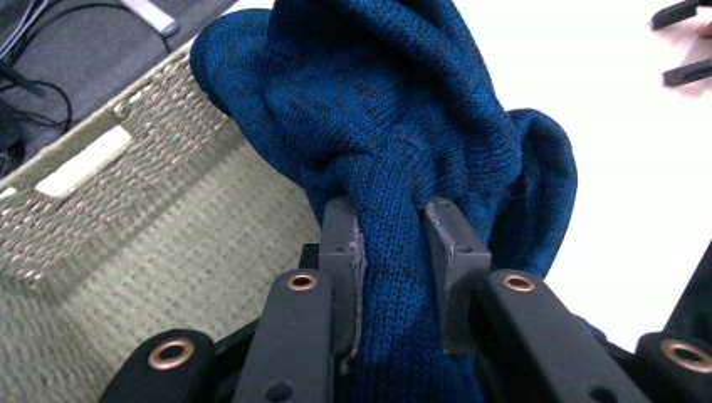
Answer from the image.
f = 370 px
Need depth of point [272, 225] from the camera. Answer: About 37.1 cm.
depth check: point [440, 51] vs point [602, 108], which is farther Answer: Point [602, 108].
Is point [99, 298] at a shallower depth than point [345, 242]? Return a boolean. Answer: False
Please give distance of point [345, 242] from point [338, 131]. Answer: About 3.2 cm.
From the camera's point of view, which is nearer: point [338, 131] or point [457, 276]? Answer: Point [457, 276].
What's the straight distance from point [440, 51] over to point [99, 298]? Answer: About 39.6 cm.
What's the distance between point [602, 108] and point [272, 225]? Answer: About 39.1 cm.
